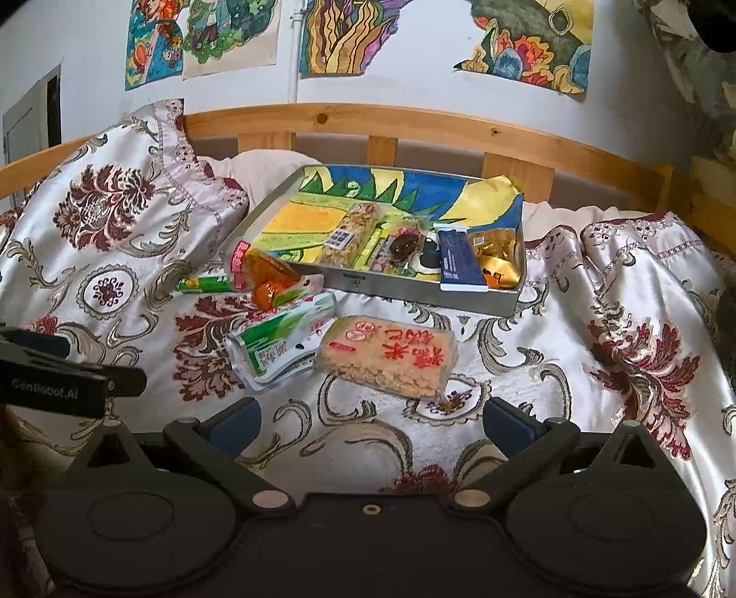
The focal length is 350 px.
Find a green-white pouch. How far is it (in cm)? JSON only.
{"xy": [280, 340], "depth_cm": 25.9}
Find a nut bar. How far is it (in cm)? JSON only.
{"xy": [349, 234], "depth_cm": 38.3}
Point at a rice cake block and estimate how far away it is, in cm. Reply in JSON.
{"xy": [391, 356], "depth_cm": 24.9}
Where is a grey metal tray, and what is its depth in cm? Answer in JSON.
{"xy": [414, 293], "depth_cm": 33.3}
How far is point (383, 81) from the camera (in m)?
0.50
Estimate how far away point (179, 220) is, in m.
0.40
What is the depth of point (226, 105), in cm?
57.7
